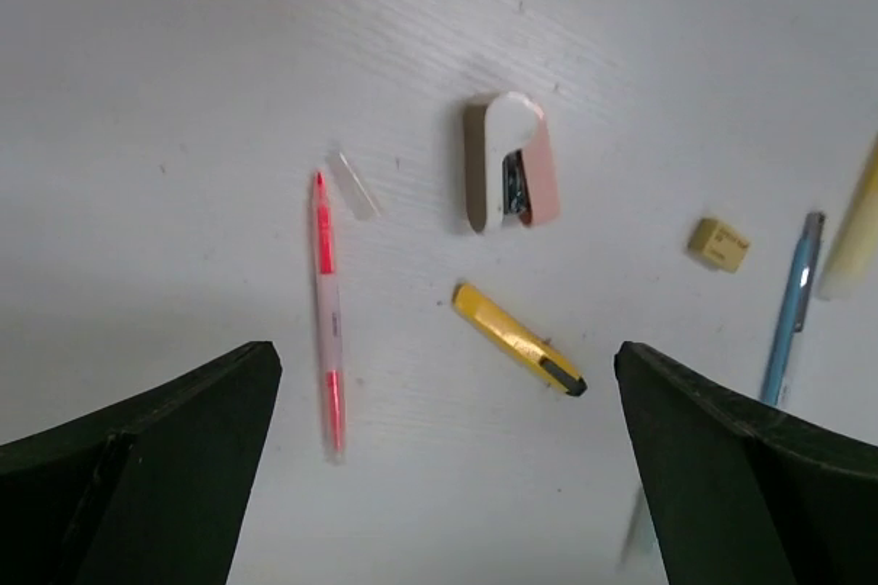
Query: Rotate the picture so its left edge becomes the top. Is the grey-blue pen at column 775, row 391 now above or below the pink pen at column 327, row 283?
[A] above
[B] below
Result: B
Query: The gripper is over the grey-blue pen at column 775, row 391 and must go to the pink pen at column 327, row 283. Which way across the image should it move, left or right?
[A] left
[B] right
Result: A
